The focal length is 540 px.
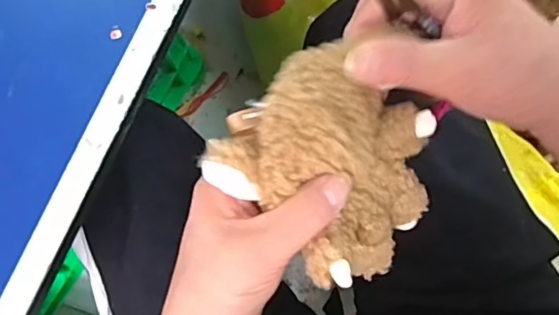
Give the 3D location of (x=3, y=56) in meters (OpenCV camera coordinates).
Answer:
(-0.192, -0.070, 0.374)

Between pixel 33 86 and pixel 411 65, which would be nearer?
pixel 411 65

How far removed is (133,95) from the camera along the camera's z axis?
1.180ft

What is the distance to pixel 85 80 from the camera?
1.200 feet

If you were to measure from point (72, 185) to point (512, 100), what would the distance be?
26.3cm

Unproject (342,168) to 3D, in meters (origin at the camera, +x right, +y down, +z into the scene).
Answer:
(0.031, 0.005, 0.264)

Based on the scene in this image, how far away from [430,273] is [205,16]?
25.72 inches

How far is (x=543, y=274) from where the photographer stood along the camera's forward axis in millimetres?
449

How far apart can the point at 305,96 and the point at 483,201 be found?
25.5cm

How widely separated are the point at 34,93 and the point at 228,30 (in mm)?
616

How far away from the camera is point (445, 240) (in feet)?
1.469

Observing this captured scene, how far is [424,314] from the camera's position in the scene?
1.460 ft

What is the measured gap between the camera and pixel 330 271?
26.0 cm

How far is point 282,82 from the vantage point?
257 millimetres

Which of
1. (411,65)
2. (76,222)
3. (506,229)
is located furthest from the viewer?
(506,229)

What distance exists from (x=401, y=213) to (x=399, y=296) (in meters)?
0.171

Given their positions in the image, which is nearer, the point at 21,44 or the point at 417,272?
the point at 21,44

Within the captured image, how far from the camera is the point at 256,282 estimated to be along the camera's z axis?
263 mm

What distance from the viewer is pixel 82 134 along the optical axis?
0.354 meters

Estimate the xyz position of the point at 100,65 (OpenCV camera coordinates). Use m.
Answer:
(-0.122, -0.062, 0.366)

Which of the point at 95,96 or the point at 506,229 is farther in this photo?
the point at 506,229

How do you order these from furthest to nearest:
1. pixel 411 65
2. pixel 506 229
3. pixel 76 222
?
pixel 506 229 > pixel 76 222 > pixel 411 65
